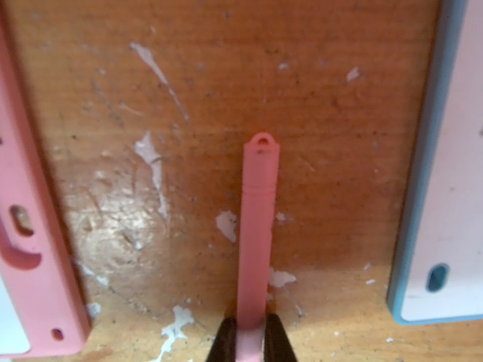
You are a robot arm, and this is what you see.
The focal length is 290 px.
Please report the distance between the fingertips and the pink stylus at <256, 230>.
Looks like 4.0 cm.
